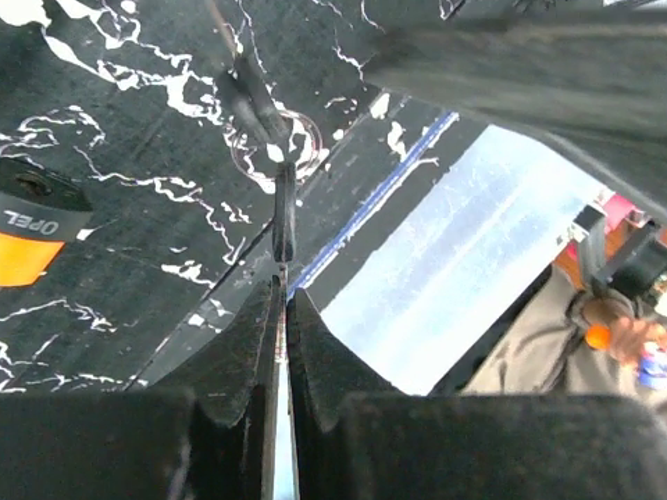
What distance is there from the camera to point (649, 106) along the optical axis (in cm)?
4.8

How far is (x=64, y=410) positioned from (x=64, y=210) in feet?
0.565

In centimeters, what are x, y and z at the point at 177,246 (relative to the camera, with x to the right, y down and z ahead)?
(-7.9, -0.2, 26.9)

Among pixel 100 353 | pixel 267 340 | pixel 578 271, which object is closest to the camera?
pixel 267 340

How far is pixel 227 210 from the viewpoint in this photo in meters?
0.276

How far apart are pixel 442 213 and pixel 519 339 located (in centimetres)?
74.8

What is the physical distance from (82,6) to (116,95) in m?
0.035

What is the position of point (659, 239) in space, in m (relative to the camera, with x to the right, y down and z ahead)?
(0.567, -0.019, 0.992)

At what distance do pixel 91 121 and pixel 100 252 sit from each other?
68mm

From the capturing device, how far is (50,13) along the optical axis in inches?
6.34

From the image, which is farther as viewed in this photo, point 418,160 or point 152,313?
point 418,160

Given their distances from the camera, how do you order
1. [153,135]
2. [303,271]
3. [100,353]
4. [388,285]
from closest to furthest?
1. [153,135]
2. [100,353]
3. [303,271]
4. [388,285]

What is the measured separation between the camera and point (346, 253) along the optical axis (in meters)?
0.389

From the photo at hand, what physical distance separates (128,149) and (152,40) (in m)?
0.046

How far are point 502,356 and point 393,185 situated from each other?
2.763 ft

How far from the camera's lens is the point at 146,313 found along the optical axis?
287mm

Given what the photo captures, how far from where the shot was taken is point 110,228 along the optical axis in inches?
9.19

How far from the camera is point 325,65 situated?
0.257m

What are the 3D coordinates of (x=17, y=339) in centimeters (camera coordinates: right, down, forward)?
(-14.5, 4.1, 23.9)

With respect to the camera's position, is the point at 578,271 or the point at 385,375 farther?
the point at 578,271

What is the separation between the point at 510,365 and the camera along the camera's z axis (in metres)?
1.109

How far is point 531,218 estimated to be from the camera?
622 millimetres
